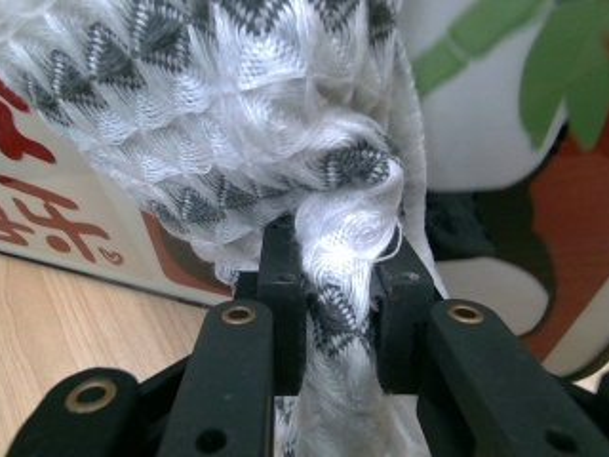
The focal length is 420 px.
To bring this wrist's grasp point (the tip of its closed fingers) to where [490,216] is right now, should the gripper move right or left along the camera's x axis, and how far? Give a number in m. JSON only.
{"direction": "right", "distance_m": 0.042}

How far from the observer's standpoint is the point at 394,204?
0.278 feet

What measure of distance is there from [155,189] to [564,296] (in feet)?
0.381

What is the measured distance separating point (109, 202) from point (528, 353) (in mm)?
142

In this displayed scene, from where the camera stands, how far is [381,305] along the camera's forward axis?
7.9 centimetres

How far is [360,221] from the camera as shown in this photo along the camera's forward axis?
0.083 meters

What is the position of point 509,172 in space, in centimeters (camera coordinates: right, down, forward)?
(4.8, -1.3, 9.8)

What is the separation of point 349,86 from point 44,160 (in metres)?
0.123

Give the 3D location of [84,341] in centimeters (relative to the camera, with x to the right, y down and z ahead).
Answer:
(-10.5, 5.4, 19.3)

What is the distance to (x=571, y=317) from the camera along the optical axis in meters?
0.126

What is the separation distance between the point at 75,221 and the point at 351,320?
14.1cm

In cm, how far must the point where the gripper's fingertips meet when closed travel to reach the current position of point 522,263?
5.5

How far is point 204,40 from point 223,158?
0.023 m

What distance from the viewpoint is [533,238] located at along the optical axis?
109mm

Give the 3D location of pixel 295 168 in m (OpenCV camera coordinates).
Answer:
(-0.002, -0.012, 0.084)

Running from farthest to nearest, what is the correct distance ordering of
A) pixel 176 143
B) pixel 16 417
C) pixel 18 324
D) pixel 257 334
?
pixel 18 324, pixel 16 417, pixel 176 143, pixel 257 334

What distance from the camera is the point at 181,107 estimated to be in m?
0.082

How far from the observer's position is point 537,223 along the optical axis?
10.5 cm

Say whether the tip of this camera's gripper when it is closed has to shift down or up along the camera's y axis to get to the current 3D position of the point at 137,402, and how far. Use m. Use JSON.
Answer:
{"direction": "down", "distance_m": 0.018}

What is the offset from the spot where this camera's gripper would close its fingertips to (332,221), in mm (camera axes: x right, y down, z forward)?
(0, -8, -29)

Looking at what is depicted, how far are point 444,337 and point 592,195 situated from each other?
0.191ft

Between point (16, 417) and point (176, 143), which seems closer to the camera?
point (176, 143)

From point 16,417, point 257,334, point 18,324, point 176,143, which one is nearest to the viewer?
point 257,334

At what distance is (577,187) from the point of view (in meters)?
0.095

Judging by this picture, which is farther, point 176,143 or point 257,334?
point 176,143

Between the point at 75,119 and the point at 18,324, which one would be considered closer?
the point at 75,119

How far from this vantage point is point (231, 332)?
0.066 m
